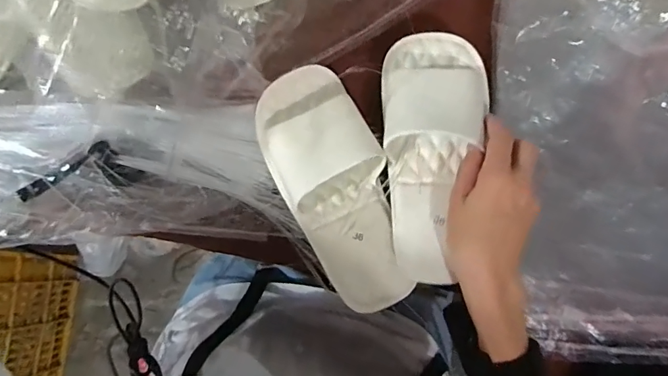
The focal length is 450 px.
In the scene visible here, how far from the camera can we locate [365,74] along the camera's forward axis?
45.1 centimetres

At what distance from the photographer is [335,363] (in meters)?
0.502

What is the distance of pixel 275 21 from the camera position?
1.537ft

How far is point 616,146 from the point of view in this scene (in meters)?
0.453

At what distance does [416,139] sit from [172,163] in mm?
234

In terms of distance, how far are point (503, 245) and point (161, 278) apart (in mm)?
1081

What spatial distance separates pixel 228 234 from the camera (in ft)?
1.433

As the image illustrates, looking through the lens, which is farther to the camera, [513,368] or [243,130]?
[243,130]

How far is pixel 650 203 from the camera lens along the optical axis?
1.435ft

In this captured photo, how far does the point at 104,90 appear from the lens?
411mm

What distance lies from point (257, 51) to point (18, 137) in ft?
0.807

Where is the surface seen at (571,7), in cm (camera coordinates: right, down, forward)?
(23.8, -18.0, 45.1)

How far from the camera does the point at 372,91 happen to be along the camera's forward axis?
45.1cm

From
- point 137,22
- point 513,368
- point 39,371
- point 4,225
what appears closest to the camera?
point 513,368

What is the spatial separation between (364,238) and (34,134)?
33.4 centimetres

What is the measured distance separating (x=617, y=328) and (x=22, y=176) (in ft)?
1.926

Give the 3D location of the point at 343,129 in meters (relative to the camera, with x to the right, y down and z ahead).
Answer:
(0.009, -0.053, 0.413)

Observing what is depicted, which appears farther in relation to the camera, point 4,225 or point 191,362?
point 191,362

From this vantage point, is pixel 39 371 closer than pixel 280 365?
No

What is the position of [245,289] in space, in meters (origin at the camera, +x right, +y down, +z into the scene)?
(-0.124, 0.143, 0.636)

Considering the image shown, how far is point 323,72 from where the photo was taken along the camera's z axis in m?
0.435

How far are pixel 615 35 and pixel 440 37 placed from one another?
175mm

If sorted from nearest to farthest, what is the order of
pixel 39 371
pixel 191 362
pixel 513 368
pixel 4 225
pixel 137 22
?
pixel 513 368, pixel 137 22, pixel 4 225, pixel 191 362, pixel 39 371
